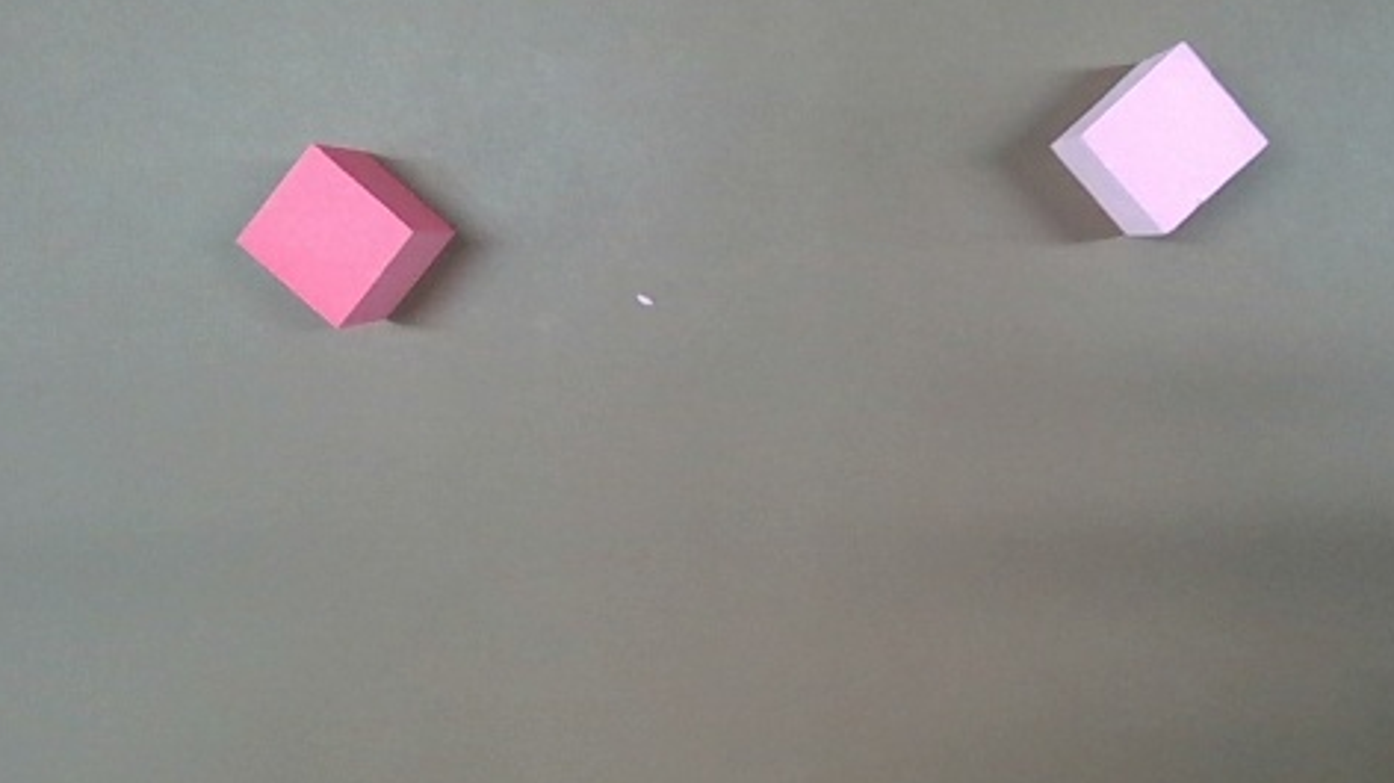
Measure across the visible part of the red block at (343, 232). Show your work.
Physical size ≈ 7.6 cm
Edge pixels: (281, 179), (411, 290)
Size in pixels = sqrt((411 - 281)^2 + (290 - 179)^2) = 171 px
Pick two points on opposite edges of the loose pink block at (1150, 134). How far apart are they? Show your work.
Physical size ≈ 6.4 cm
Edge pixels: (1112, 90), (1207, 199)
Size in pixels = sqrt((1207 - 1112)^2 + (199 - 90)^2) = 145 px
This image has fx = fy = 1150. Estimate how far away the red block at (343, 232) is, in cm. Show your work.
Depth = focal length * physical size / size in pixels = 1150 * 7.6 / 171 = 51.1 cm
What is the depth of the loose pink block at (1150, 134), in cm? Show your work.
Depth = focal length * physical size / size in pixels = 1150 * 6.4 / 145 = 50.8 cm
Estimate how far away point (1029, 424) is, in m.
0.589
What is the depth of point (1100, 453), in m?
0.591
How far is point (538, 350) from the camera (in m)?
0.586
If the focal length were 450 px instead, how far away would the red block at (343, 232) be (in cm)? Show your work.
Depth = focal length * physical size / size in pixels = 450 * 7.6 / 171 = 20.0 cm
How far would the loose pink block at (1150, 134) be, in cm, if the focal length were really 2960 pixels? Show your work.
Depth = focal length * physical size / size in pixels = 2960 * 6.4 / 145 = 130.6 cm
